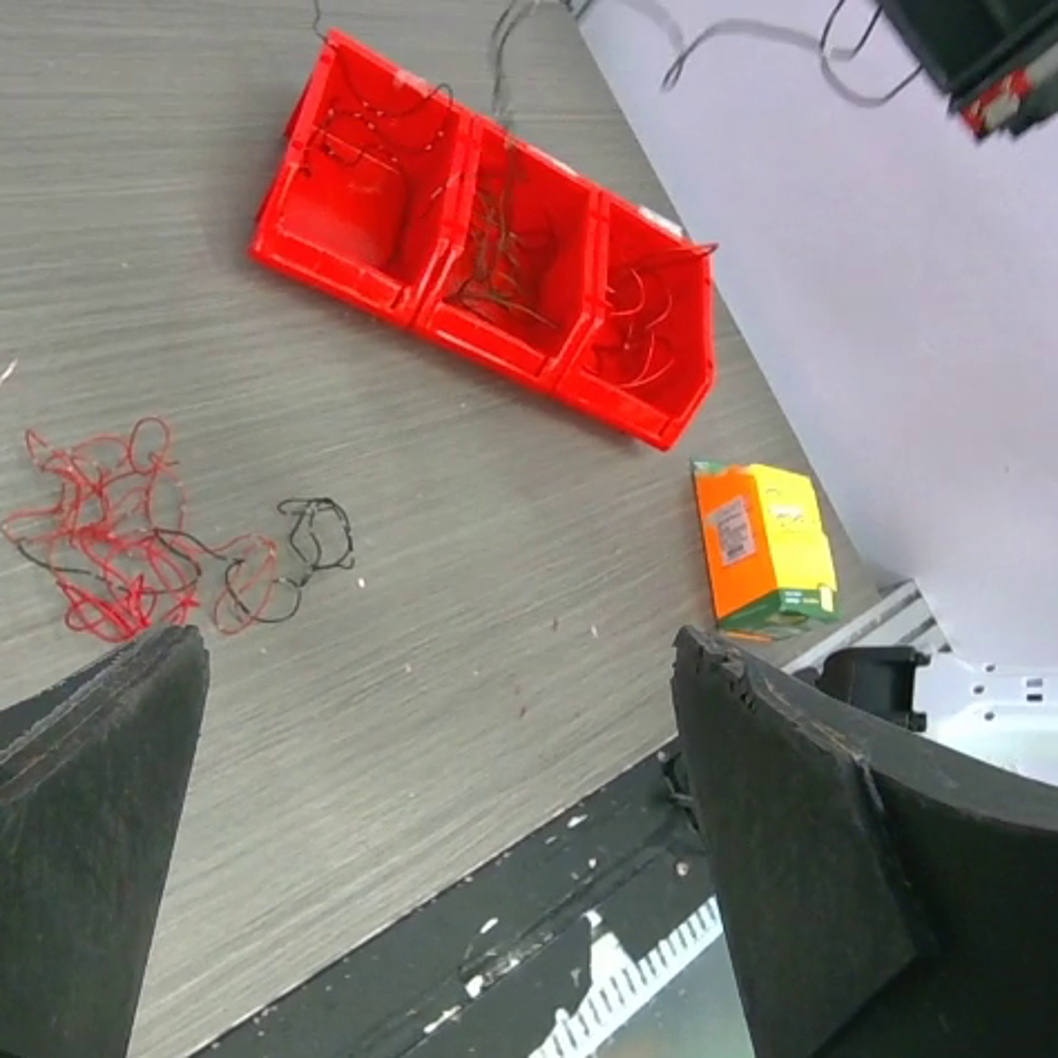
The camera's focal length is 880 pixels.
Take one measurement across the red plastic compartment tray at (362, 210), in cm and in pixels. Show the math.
Real size ≈ 12.4 cm
Edges: (289, 144), (461, 219)
Size in the image = √((461 − 289)² + (219 − 144)²) = 188 px
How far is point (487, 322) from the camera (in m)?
0.69
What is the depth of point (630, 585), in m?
0.68
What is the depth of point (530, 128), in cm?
82.2
